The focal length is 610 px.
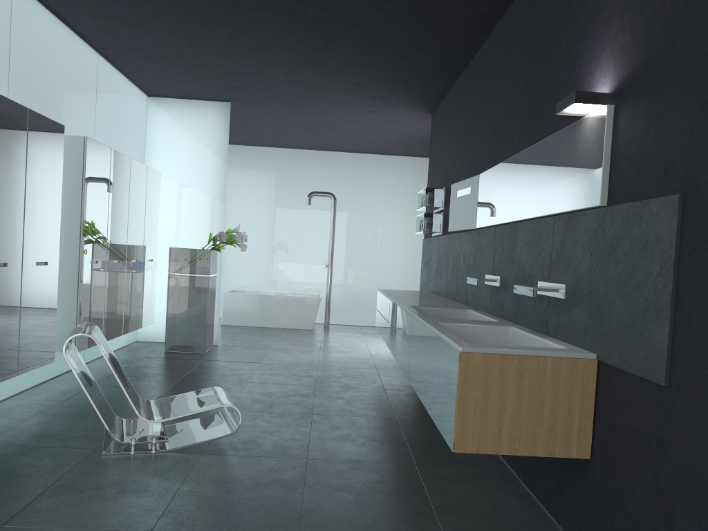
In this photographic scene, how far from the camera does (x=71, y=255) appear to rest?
6.26 metres

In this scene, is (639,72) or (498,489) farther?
(498,489)

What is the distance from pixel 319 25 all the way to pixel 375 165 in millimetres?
7316

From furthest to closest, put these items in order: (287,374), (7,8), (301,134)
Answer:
(301,134) > (287,374) > (7,8)

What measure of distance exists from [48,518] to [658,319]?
128 inches

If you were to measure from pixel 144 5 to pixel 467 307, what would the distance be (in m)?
4.26

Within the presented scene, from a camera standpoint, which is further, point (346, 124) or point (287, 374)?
point (346, 124)

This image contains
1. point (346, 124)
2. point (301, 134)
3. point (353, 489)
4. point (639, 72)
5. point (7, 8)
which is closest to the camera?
point (639, 72)

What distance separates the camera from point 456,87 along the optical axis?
25.1 ft

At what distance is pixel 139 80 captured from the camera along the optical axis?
855cm

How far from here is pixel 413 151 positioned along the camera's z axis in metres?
12.8

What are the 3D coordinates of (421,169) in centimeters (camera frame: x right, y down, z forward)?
(147, -240, 1341)

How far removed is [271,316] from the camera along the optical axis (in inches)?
481

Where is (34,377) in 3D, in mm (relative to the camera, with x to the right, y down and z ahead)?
(-3257, 1010, 6256)

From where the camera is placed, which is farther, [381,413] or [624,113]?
[381,413]

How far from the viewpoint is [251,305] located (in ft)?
40.1

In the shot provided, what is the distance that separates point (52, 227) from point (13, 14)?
1902 mm

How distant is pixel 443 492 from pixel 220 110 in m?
7.20

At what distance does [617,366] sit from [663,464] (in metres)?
0.54

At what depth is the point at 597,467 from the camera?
3.18 m

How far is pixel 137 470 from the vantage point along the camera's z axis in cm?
411

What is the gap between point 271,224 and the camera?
525 inches

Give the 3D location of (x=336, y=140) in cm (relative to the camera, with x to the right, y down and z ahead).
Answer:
(-35, -274, 1214)
